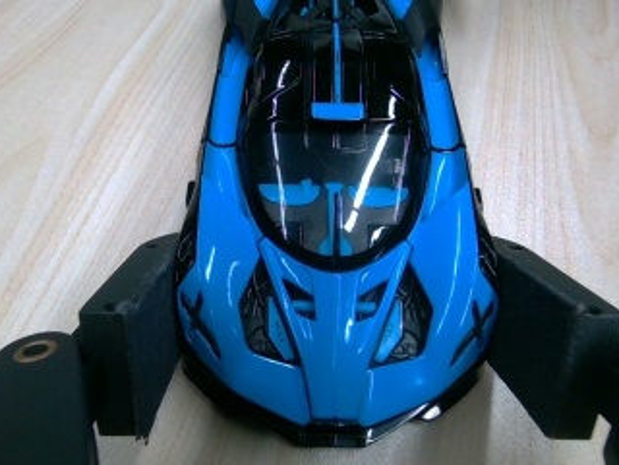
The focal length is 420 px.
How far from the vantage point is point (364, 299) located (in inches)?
2.93

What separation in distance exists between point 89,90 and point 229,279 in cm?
10.3

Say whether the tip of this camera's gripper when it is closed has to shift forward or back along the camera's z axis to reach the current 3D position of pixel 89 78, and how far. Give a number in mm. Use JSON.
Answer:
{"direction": "forward", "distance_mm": 26}

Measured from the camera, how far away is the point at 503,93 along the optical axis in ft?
0.467

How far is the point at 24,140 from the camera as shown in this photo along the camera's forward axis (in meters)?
0.127

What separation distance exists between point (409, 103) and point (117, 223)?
0.272 ft

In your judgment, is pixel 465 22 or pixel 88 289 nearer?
pixel 88 289

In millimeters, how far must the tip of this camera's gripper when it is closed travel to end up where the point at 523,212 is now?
58

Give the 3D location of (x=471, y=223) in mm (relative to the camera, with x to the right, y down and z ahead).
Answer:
(30, -2, 81)

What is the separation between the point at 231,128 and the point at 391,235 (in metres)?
0.040

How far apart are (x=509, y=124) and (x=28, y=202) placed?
148 millimetres

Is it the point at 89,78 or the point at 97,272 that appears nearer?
the point at 97,272

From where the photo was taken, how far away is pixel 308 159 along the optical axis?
83 mm

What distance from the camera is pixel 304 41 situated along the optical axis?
91 millimetres

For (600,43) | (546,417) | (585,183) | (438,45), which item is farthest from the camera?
(600,43)

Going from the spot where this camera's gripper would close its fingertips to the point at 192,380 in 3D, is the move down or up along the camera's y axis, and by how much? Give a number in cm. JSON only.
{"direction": "down", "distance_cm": 2.5}

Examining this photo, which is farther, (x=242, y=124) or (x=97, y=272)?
(x=97, y=272)

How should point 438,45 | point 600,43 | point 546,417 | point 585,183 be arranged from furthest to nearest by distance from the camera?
point 600,43 > point 585,183 > point 438,45 > point 546,417

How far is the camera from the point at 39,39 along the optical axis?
0.487 feet

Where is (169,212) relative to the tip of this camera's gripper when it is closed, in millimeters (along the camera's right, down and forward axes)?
(-44, -13, 3)

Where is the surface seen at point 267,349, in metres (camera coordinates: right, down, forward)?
(-0.008, 0.021, 0.076)

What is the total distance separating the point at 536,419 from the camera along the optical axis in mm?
72

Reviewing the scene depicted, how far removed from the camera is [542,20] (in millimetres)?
161

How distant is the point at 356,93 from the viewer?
8.7 centimetres

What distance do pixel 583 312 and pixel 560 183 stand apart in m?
0.076

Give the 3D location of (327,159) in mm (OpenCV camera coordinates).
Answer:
(3, -14, 83)

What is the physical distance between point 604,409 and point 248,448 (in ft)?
0.218
